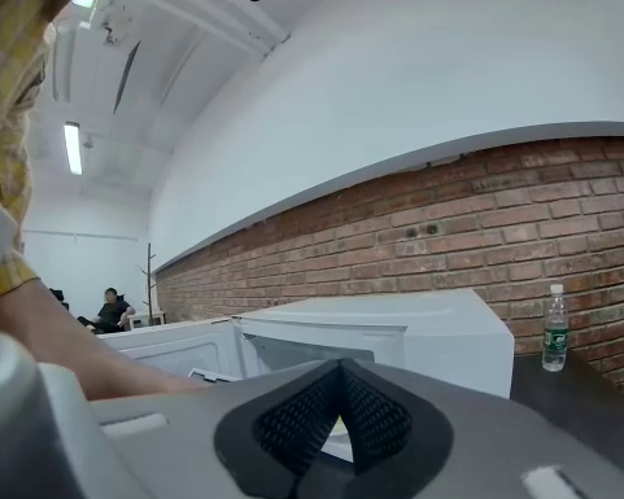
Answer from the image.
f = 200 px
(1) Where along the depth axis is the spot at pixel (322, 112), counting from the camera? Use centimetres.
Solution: 76.1 cm
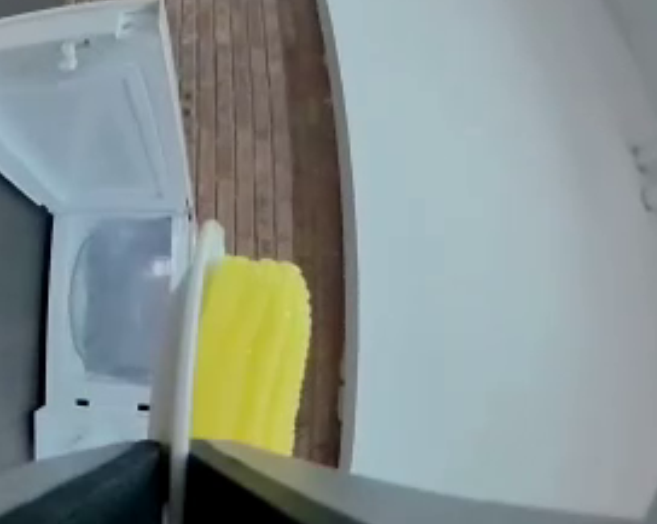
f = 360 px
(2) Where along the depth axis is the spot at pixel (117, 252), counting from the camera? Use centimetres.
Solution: 53.3 cm
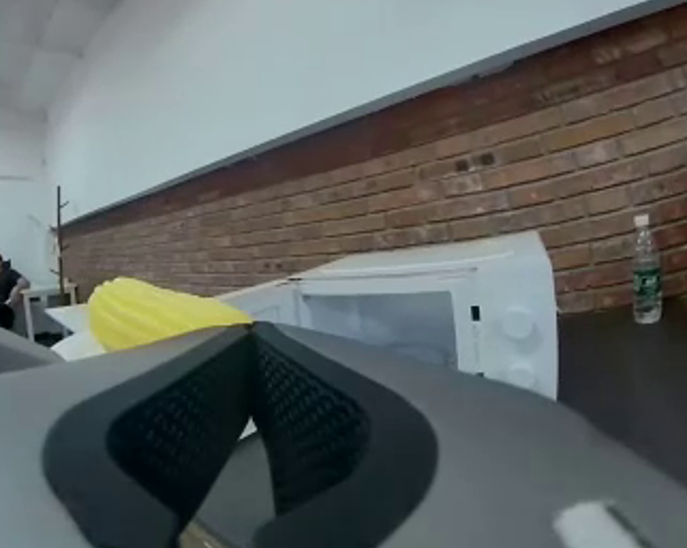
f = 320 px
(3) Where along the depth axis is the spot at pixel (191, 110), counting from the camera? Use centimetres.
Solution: 121.9 cm
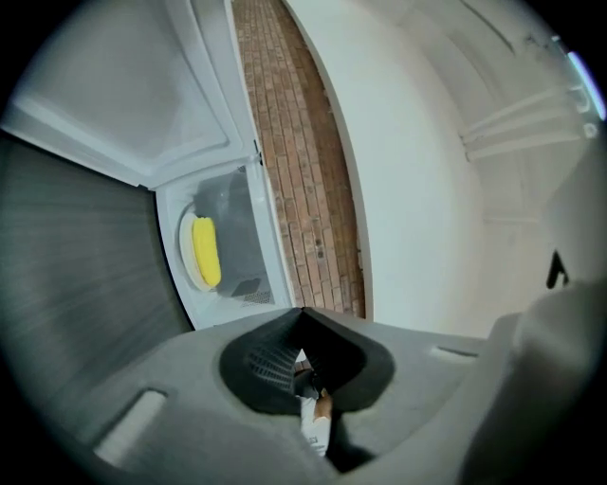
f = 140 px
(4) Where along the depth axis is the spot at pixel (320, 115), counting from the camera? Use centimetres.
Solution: 68.8 cm
